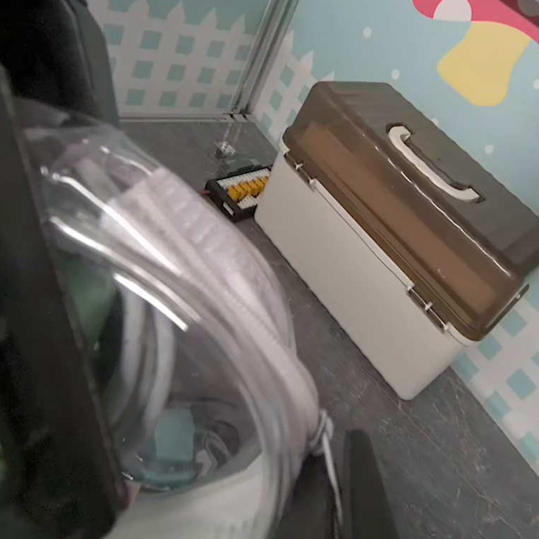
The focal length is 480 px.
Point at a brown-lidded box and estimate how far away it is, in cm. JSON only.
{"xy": [460, 234], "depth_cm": 48.7}
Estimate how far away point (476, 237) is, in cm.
47.9
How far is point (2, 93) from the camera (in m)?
0.060
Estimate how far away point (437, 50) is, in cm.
67.9
